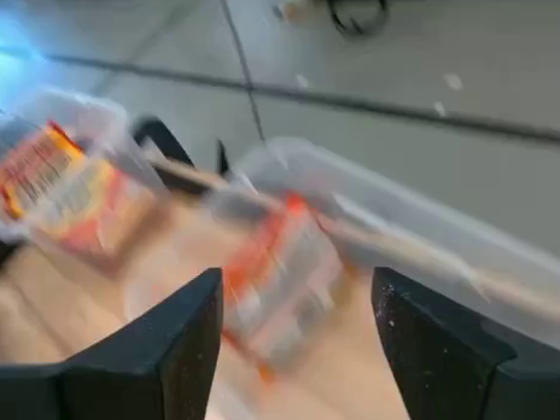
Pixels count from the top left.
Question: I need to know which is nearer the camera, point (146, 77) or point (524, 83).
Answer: Point (524, 83)

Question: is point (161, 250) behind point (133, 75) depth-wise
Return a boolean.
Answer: False

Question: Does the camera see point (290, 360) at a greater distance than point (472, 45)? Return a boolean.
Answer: False

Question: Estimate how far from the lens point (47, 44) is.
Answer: 3.72 m

